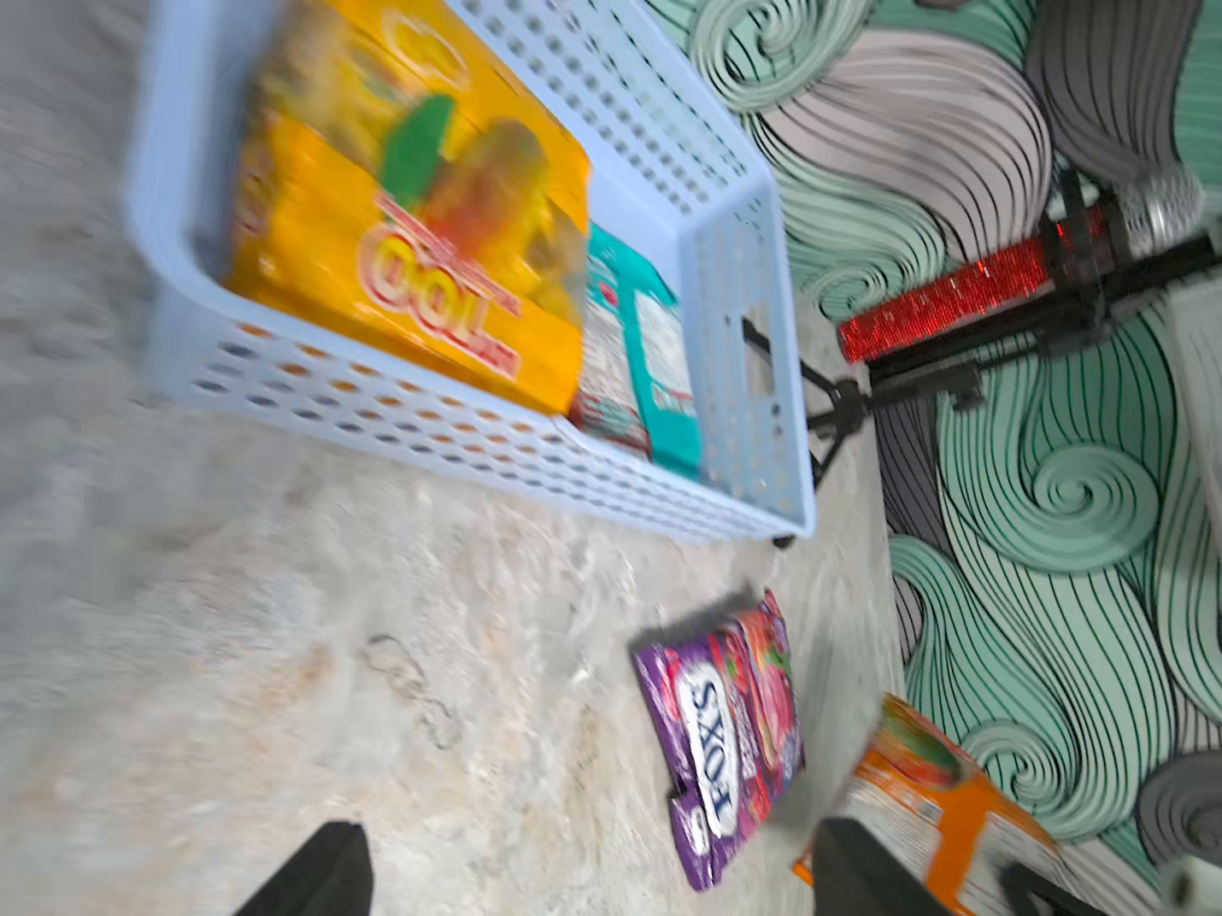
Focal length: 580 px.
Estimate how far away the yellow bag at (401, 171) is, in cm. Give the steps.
Physical size ≈ 14.1 cm
Edges: (251, 112), (585, 243)
Size in pixels = √((585 − 251)² + (243 − 112)²) = 359 px
Distance from the camera = focal length × physical size ÷ size in pixels = 580 × 14.1 ÷ 359 = 22.8 cm
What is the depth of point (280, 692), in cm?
20.1
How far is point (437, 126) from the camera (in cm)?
21.7
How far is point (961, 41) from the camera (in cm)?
45.7
